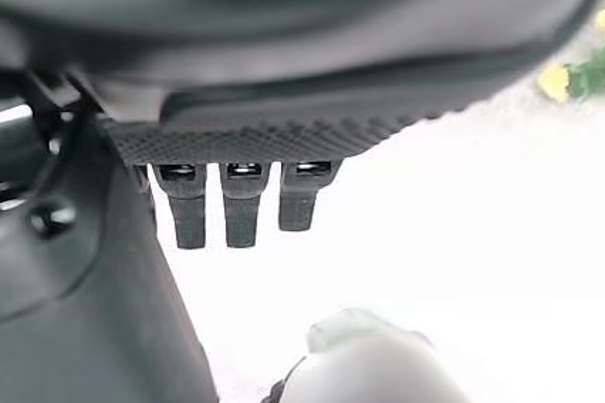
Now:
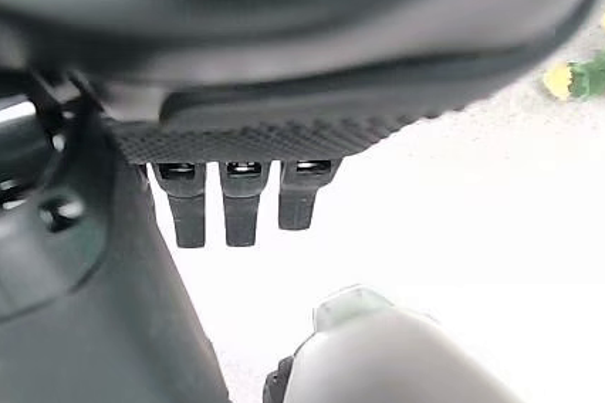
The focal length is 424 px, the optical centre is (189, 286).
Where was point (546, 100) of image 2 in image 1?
[543, 101]
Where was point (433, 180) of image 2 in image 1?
[434, 189]
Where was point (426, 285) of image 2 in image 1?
[434, 297]
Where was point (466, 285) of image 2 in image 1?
[475, 295]
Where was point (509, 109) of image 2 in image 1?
[507, 114]
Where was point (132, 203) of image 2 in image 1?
on the gripper
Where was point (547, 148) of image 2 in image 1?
[550, 150]
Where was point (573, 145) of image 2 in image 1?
[576, 146]
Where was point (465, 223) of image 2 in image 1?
[469, 231]
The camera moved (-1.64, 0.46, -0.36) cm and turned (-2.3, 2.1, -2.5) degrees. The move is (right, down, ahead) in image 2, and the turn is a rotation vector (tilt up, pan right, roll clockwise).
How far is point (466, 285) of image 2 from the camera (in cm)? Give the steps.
Match in image 1: (475, 295)
Lens distortion: small
Without the rotation = (475, 295) rotated by (2.3, -2.1, 2.5) degrees = (452, 290)
Disparity in x = 452 - 466 = -14 px
Pixels from centre = 452 - 189 = 263 px
Depth = (focal length * move right - pixels from centre * move ahead) / disparity = (424 * (-1.64) - 263 * (-0.36)) / (-14) = (-695.36 - (-94.68)) / (-14) = -600.68 / (-14) = 42.9 cm
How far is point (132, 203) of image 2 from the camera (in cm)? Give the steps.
Match in image 1: it moves with the camera, so can't triangulate
Depth by eye: about 6.5 cm
